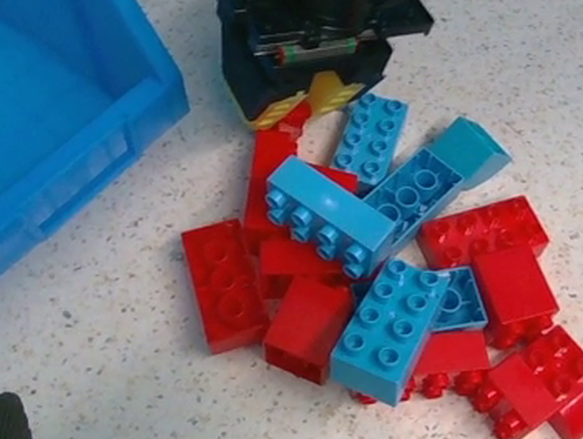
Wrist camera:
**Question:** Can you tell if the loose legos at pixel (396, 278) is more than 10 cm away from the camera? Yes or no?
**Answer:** Yes

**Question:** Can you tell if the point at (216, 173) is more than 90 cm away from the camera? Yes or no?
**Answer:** No

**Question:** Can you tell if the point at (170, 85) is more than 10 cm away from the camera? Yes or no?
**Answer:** Yes

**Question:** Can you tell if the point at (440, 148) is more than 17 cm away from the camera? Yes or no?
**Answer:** Yes

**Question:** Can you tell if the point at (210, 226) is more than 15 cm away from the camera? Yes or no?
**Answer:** Yes

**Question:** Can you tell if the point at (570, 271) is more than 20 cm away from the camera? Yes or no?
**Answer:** Yes

